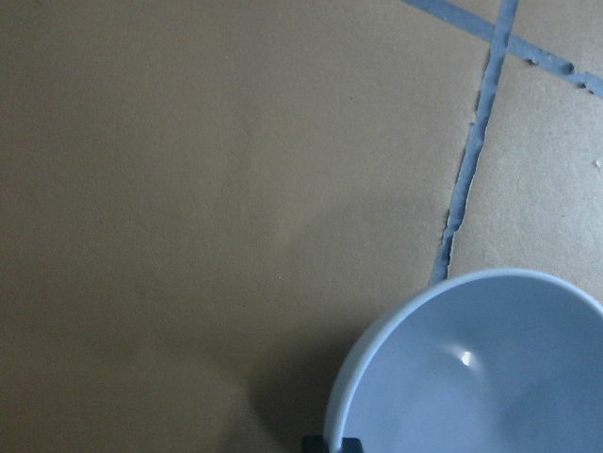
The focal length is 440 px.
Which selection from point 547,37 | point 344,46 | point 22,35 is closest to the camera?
point 22,35

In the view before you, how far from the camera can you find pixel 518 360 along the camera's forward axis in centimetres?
20.4

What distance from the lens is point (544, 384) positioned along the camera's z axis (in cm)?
20.2

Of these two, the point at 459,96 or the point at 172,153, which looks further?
the point at 459,96

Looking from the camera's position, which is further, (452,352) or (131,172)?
(452,352)

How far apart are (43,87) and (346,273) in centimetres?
14.7

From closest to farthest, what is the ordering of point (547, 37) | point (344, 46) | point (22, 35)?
point (22, 35) < point (344, 46) < point (547, 37)

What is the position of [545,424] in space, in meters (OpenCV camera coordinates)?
(0.112, 0.090, 0.201)

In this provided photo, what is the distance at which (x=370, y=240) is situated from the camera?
8.25 inches

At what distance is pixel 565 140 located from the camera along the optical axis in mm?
245

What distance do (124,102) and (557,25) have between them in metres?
0.23

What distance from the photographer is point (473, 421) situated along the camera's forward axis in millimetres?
206

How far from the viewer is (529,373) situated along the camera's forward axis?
20.3 cm

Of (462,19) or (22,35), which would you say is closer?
(22,35)

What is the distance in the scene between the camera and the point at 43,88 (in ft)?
0.56

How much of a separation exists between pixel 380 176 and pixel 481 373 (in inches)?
4.14

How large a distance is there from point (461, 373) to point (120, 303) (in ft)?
0.52

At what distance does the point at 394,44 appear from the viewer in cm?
21.1

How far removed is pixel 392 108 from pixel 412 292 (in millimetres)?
91

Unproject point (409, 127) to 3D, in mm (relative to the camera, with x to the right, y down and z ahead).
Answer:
(52, -49, 214)

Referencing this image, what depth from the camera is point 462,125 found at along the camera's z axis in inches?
8.78

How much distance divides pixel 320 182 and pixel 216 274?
6.3 centimetres

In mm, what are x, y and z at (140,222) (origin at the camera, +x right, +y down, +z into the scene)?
(-66, -3, 180)
